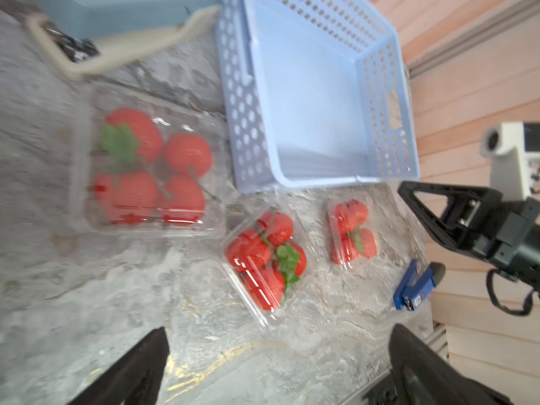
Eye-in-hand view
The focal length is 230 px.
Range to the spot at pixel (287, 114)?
roughly 0.315 meters
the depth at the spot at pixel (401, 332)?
roughly 0.084 meters
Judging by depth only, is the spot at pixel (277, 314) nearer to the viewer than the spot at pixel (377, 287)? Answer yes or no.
yes
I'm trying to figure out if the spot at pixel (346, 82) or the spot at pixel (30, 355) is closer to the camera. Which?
the spot at pixel (30, 355)
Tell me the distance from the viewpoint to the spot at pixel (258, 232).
roughly 0.219 meters
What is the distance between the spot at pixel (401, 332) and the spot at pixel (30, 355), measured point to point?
roughly 0.214 meters
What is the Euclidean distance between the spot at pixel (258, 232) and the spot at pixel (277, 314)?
roughly 0.103 meters
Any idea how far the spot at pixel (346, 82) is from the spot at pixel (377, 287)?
roughly 0.358 meters
